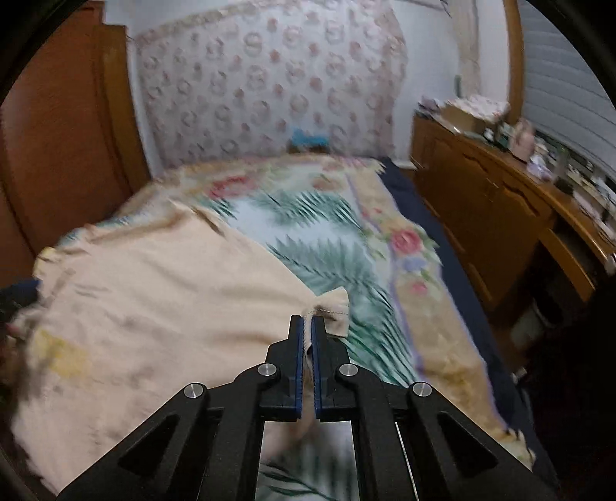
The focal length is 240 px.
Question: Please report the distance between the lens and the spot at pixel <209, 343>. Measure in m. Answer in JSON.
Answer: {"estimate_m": 0.22}

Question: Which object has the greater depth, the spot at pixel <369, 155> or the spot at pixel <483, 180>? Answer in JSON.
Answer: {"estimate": "spot at pixel <369, 155>"}

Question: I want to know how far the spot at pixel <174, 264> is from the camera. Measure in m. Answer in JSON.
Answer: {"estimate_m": 0.30}

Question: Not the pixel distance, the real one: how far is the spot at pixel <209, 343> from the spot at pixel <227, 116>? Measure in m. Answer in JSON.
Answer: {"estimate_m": 1.94}

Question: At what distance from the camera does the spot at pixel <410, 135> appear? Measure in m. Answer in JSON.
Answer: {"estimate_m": 1.56}

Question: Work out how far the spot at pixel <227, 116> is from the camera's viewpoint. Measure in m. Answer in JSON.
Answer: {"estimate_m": 1.59}

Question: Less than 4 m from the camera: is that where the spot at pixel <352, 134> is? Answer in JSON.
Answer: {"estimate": true}

